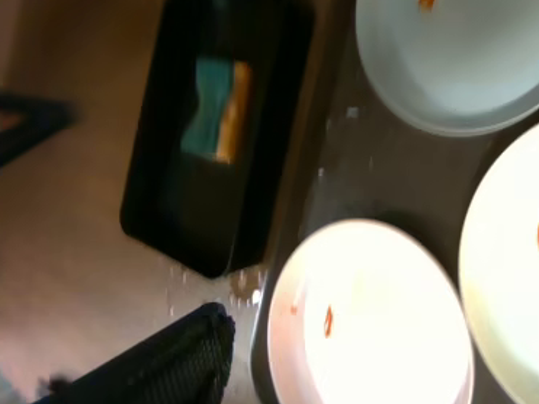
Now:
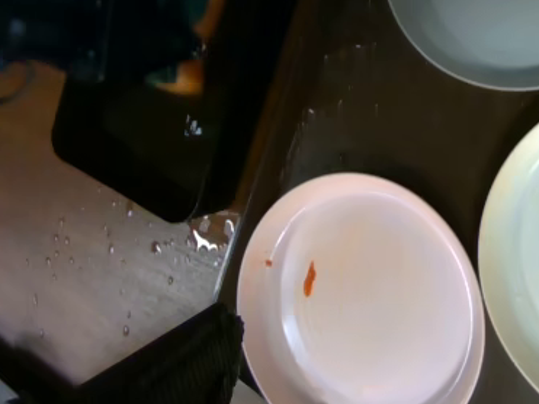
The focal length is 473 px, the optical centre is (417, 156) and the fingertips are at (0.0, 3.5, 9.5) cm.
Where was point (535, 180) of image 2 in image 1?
[504, 207]
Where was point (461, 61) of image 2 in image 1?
[432, 114]
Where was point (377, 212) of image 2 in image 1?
[380, 256]
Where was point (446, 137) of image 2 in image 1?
[429, 180]
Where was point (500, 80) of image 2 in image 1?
[464, 125]
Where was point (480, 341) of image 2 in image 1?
[471, 367]
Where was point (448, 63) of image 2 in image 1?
[420, 116]
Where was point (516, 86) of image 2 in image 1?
[477, 128]
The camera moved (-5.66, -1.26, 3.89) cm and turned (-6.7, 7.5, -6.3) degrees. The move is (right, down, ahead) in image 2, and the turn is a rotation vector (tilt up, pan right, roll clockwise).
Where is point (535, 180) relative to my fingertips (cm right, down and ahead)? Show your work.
In image 1: (504, 207)
Lens distortion: small
Without the rotation = (504, 207) rotated by (6.7, -7.5, 6.3) degrees = (438, 157)
Shift in x = 438 - 535 = -97 px
Pixels from centre = 438 - 417 = 21 px
Depth = (focal length * move right - pixels from centre * move ahead) / shift = (473 * (-5.66) - 21 * 3.89) / (-97) = (-2677.18 - 81.69) / (-97) = -2758.87 / (-97) = 28.4 cm
Right of the camera = (x - centre x) * depth / focal length = (535 - 417) * 28.4 / 473 = 7.1 cm
Down from the camera = (y - centre y) * depth / focal length = (180 - 156) * 28.4 / 473 = 1.4 cm
From the fingertips = (right, down, depth) - fingertips = (7.1, 1.4, 28.4) - (0.0, 3.5, 9.5) = (7.1, -2.1, 18.9) cm
Would the fingertips close on that exact spot? no
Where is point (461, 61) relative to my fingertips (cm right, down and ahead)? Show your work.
In image 1: (432, 114)
Lens distortion: small
Without the rotation = (432, 114) rotated by (6.7, -7.5, 6.3) degrees = (377, 56)
Shift in x = 377 - 461 = -84 px
Pixels from centre = 377 - 417 = -40 px
Depth = (focal length * move right - pixels from centre * move ahead) / shift = (473 * (-5.66) - (-40) * 3.89) / (-84) = (-2677.18 - (-155.6)) / (-84) = -2521.58 / (-84) = 30.0 cm
Right of the camera = (x - centre x) * depth / focal length = (461 - 417) * 30.0 / 473 = 2.8 cm
Down from the camera = (y - centre y) * depth / focal length = (61 - 156) * 30.0 / 473 = -6.0 cm
From the fingertips = (right, down, depth) - fingertips = (2.8, -6.0, 30.0) - (0.0, 3.5, 9.5) = (2.8, -9.5, 20.5) cm
Would the fingertips close on that exact spot? no
